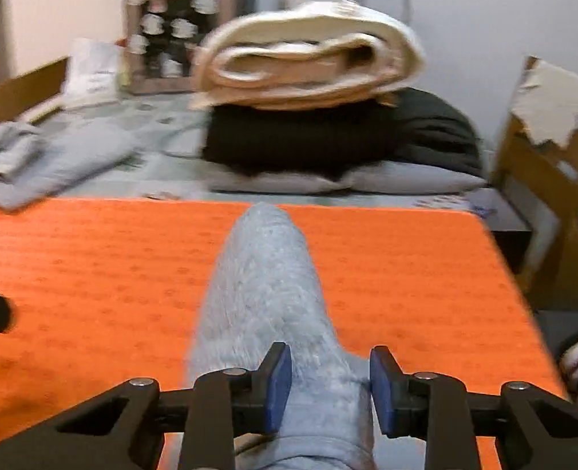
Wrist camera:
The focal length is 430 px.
| point (177, 351)/the grey garment @ (268, 292) closer to camera | The grey garment @ (268, 292). |
| range the grey garment @ (268, 292) to point (409, 311) | 0.176m. |
| point (177, 351) to point (87, 391) dist | 0.070m. |
